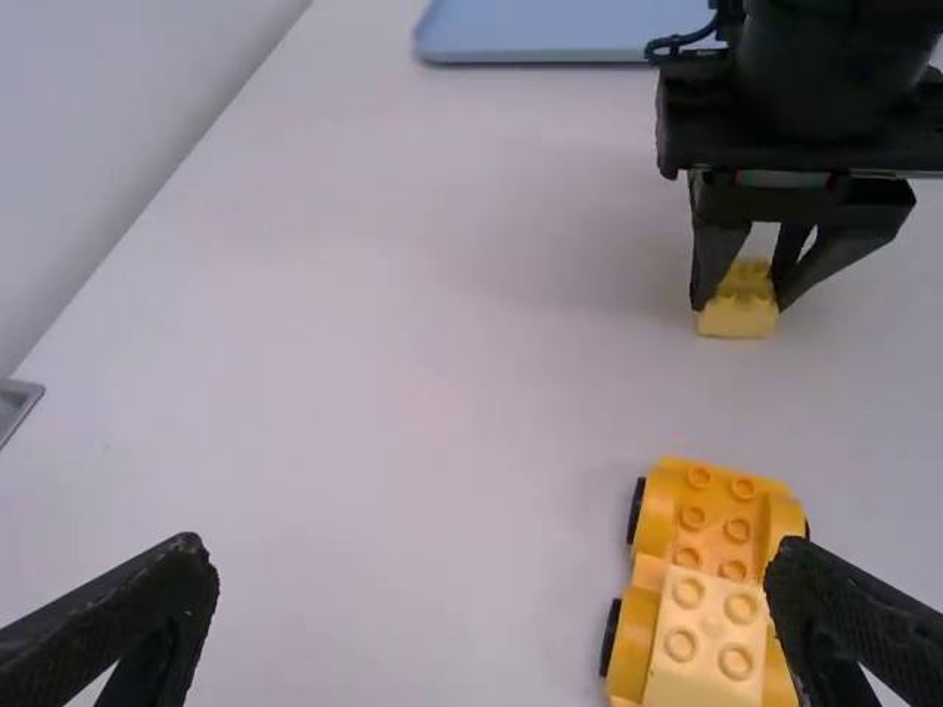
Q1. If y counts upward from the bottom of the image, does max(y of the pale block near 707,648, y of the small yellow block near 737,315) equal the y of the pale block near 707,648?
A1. no

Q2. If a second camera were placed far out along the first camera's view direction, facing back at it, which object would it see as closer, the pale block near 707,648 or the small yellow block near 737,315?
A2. the small yellow block

